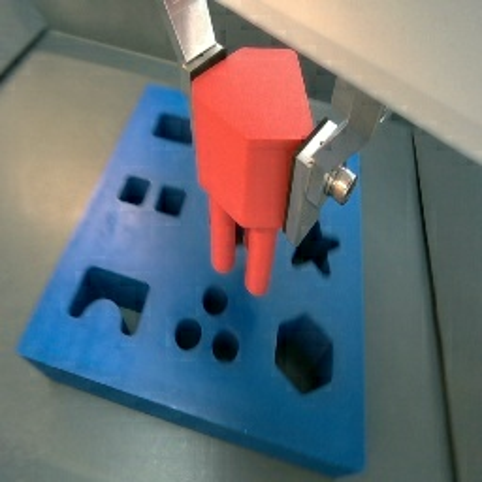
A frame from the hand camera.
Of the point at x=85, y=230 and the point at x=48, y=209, the point at x=85, y=230 is higher.
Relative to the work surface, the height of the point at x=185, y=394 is 4.8 cm.
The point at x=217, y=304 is 3.3 cm above the work surface.
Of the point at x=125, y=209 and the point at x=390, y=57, the point at x=390, y=57 is higher.
